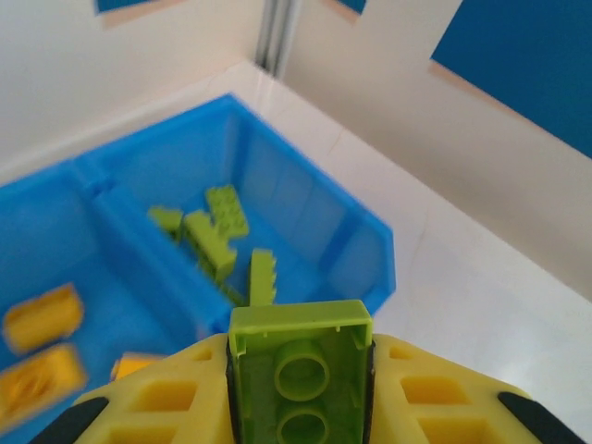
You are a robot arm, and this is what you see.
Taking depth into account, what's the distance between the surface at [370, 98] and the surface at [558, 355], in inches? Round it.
16
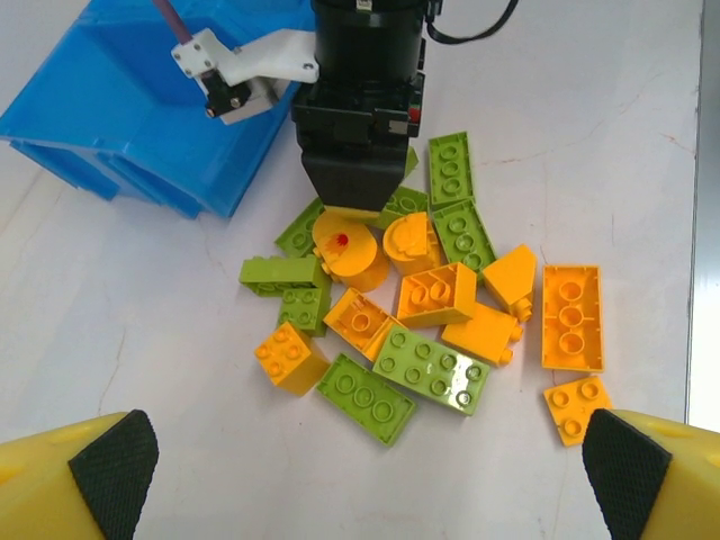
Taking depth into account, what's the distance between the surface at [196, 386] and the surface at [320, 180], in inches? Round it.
8
